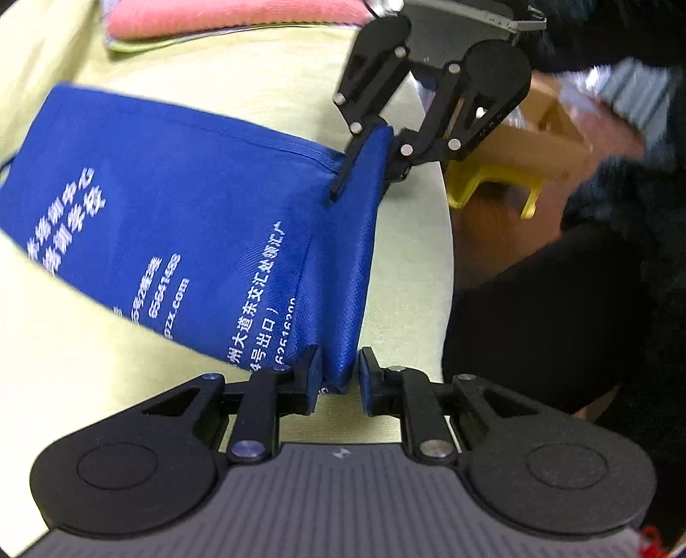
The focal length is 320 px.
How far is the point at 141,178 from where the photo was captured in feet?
0.615

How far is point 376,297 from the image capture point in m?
0.179

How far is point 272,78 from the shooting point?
0.288m

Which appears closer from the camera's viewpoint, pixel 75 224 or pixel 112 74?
pixel 75 224

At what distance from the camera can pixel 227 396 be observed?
0.089 m

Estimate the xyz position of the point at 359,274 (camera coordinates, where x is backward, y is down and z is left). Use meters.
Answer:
(-0.151, -0.003, -0.007)

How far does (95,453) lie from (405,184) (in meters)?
0.232

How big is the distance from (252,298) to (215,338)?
3.0 centimetres

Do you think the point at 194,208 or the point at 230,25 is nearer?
the point at 194,208

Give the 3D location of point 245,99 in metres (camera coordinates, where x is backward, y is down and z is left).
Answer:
(-0.266, -0.177, 0.096)

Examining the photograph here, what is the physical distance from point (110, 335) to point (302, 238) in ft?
0.436

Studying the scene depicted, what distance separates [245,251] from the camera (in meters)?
0.179

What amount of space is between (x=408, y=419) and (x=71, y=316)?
213 mm

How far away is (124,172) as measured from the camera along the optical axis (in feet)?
0.612

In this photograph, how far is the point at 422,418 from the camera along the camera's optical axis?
0.236 ft

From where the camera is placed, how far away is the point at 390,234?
0.201 meters

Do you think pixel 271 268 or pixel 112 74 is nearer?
pixel 271 268
